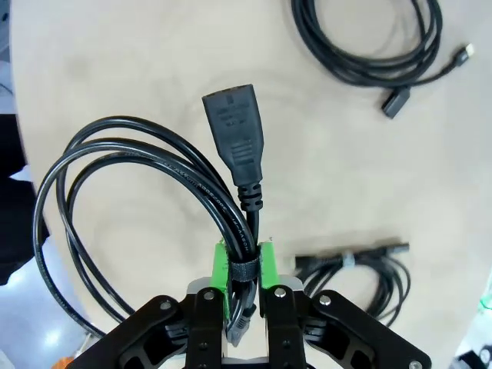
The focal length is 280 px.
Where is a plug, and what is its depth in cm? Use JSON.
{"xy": [231, 108], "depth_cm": 11.3}
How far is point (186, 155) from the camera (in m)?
0.13
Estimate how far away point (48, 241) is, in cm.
130.0
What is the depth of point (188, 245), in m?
0.28
